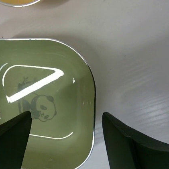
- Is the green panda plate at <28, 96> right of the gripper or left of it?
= left
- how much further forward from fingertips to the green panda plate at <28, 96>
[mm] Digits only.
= 41
